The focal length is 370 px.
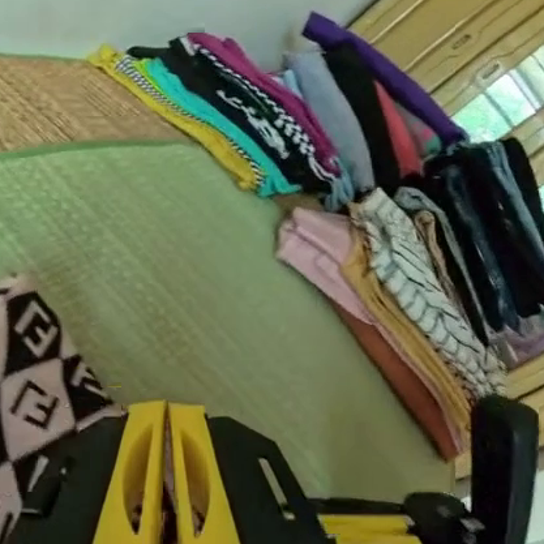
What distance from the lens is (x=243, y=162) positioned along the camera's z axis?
0.62m

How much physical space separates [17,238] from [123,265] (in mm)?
95

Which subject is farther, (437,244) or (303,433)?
(437,244)

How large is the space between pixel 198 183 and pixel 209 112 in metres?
0.17

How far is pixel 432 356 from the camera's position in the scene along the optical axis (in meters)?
0.51

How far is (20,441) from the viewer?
143 mm

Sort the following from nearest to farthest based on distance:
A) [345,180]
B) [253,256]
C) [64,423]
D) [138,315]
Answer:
[64,423]
[138,315]
[253,256]
[345,180]

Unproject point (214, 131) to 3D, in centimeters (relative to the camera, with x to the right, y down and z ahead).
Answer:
(-8.2, -24.0, 62.4)

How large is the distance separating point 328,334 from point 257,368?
179mm

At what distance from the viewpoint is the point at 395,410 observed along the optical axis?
53.4 centimetres

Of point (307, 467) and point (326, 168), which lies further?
point (326, 168)

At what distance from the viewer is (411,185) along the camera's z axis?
3.243 ft

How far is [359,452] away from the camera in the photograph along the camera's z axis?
0.40m

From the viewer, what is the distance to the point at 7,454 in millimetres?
134

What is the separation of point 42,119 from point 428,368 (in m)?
0.59

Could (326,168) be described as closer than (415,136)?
Yes

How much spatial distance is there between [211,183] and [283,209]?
175 millimetres

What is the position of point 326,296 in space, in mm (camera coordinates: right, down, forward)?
(82, 34, 573)

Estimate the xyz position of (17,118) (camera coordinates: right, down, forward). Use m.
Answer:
(-0.266, -0.205, 0.362)

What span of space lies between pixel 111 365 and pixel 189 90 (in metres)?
0.55

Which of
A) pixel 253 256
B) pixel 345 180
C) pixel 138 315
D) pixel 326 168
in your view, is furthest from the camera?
pixel 345 180

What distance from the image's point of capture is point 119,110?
540mm

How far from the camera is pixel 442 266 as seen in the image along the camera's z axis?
0.91 metres
